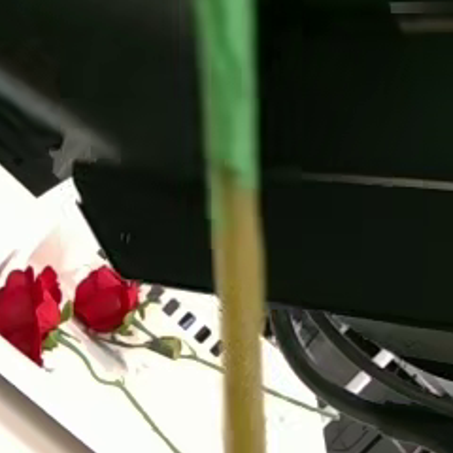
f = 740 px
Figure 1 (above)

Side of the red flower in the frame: left.
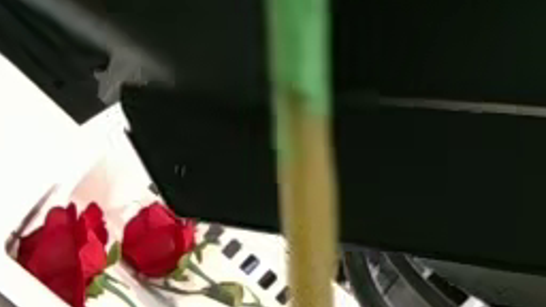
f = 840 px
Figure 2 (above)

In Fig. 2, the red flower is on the left.
